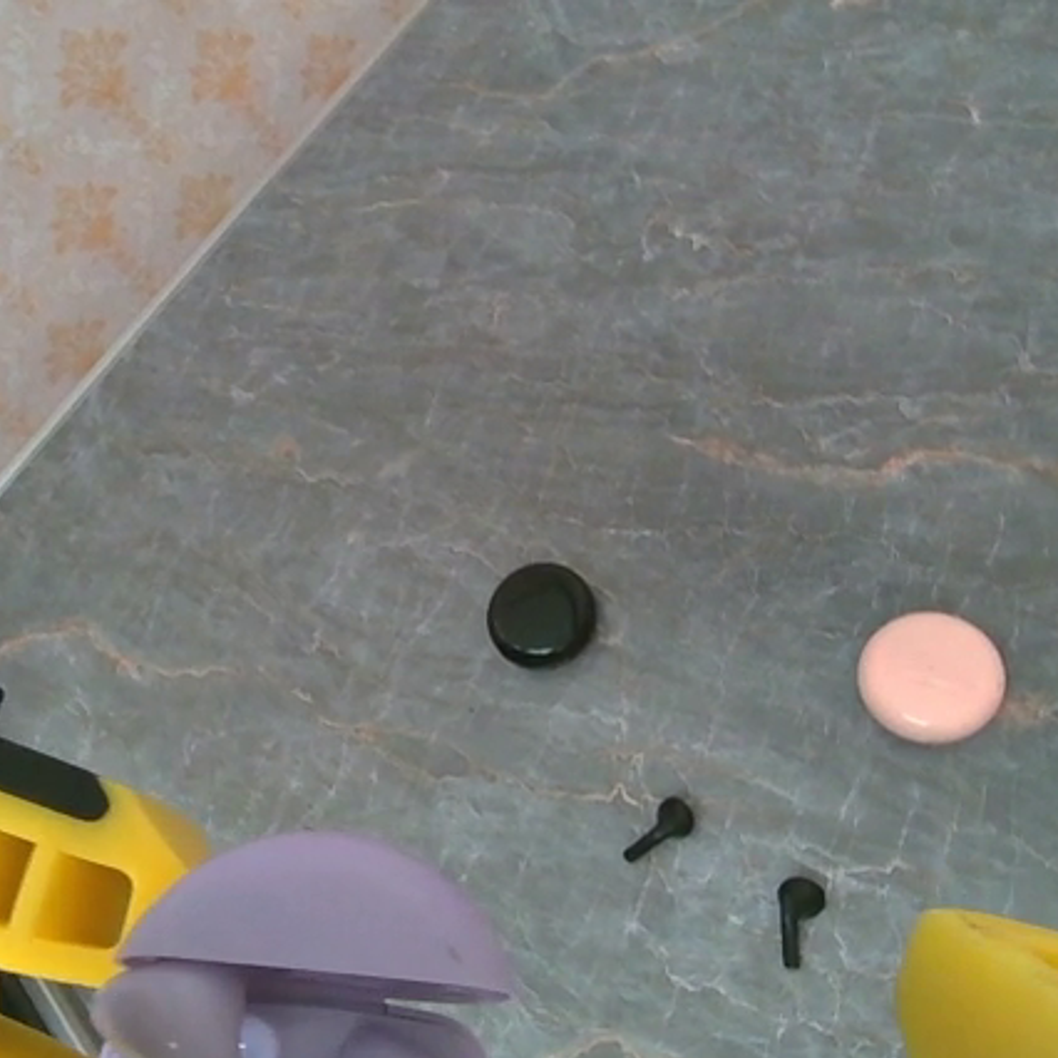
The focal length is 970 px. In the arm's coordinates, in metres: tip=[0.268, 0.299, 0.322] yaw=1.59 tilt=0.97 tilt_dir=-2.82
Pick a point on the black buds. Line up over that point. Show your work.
Black buds: at (666, 828)
Going straight down, the gripper lands at: (512, 969)
Gap right in the picture ~ -0.032 m (as if seen from straight overhead; perspective puts the point's pixel right of the landing spot)
Gap up in the picture ~ 0.074 m
Picture right, in the arm's axes = (cos(yaw), sin(yaw)) = (cos(1.59), sin(1.59)) = (-0.019, 1.000)
Picture up, in the arm's axes = (-sin(yaw), cos(yaw)) = (-1.000, -0.019)
Move = gap right * picture right + gap up * picture up = -0.032 * (-0.019, 1.000) + 0.074 * (-1.000, -0.019) = (-0.073, -0.033) m
Target = tip + move = (0.268, 0.299) + (-0.073, -0.033) = (0.195, 0.266) m
Distance to move = sqrt((-0.073)**2 + (-0.033)**2) = 0.080 m
Lined up before the move (within 0.02 m)? 0.080 >= 0.02, so no
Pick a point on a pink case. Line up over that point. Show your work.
Pink case: at (927, 679)
Going straight down, the gripper lands at: (512, 969)
Gap right in the picture ~ 0.071 m
Gap up in the picture ~ 0.117 m
Picture right, in the arm's axes = (cos(yaw), sin(yaw)) = (cos(1.59), sin(1.59)) = (-0.019, 1.000)
Picture up, in the arm's axes = (-sin(yaw), cos(yaw)) = (-1.000, -0.019)
Move = gap right * picture right + gap up * picture up = 0.071 * (-0.019, 1.000) + 0.117 * (-1.000, -0.019) = (-0.118, 0.069) m
Target = tip + move = (0.268, 0.299) + (-0.118, 0.069) = (0.150, 0.368) m
Distance to move = sqrt((-0.118)**2 + 0.069**2) = 0.137 m
Lined up before the move (within 0.02 m)? 0.137 >= 0.02, so no
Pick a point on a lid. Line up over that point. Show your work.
Lid: at (319, 907)
Going straight down, the gripper lands at: (512, 969)
Gap right in the picture ~ -0.020 m
Gap up in the picture ~ 0.006 m
Picture right, in the arm's axes = (cos(yaw), sin(yaw)) = (cos(1.59), sin(1.59)) = (-0.019, 1.000)
Picture up, in the arm's axes = (-sin(yaw), cos(yaw)) = (-1.000, -0.019)
Move = gap right * picture right + gap up * picture up = -0.020 * (-0.019, 1.000) + 0.006 * (-1.000, -0.019) = (-0.006, -0.020) m
Target = tip + move = (0.268, 0.299) + (-0.006, -0.020) = (0.262, 0.279) m
Distance to move = sqrt((-0.006)**2 + (-0.020)**2) = 0.021 m
Lined up before the move (within 0.02 m)? 0.021 >= 0.02, so no
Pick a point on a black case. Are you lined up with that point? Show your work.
Black case: at (542, 614)
Going straight down, the gripper lands at: (512, 969)
Gap right in the picture ~ -0.074 m (as if seen from straight overhead; perspective puts the point's pixel right of the landing spot)
Gap up in the picture ~ 0.167 m
Picture right, in the arm's axes = (cos(yaw), sin(yaw)) = (cos(1.59), sin(1.59)) = (-0.019, 1.000)
Picture up, in the arm's axes = (-sin(yaw), cos(yaw)) = (-1.000, -0.019)
Move = gap right * picture right + gap up * picture up = -0.074 * (-0.019, 1.000) + 0.167 * (-1.000, -0.019) = (-0.166, -0.077) m
Target = tip + move = (0.268, 0.299) + (-0.166, -0.077) = (0.102, 0.222) m
Distance to move = sqrt((-0.166)**2 + (-0.077)**2) = 0.183 m
Lined up (within 0.02 m)? 0.183 >= 0.02, so no
